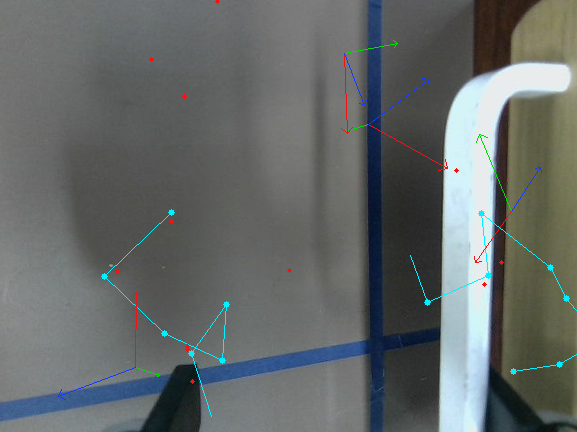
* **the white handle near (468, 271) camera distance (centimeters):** 12.3
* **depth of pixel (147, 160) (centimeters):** 23.0
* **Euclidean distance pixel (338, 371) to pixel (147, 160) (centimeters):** 17.9
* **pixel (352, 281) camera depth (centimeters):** 27.8
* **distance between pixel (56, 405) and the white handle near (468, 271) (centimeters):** 22.0
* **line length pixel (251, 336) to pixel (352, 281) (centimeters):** 7.4
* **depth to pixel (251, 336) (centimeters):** 25.8
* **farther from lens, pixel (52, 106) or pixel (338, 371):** pixel (338, 371)
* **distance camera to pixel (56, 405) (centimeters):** 22.6
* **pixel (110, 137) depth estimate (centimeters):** 22.3
